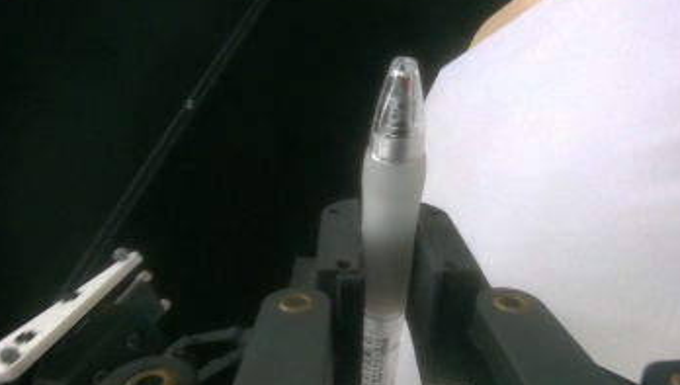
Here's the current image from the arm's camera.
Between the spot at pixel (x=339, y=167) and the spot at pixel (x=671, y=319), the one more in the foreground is the spot at pixel (x=671, y=319).
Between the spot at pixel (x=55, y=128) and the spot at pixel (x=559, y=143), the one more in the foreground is the spot at pixel (x=559, y=143).
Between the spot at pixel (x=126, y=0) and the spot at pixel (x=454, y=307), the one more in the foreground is the spot at pixel (x=454, y=307).
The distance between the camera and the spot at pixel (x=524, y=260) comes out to 24.7 centimeters.
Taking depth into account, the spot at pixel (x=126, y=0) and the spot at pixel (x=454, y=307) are 138.4 centimeters apart.
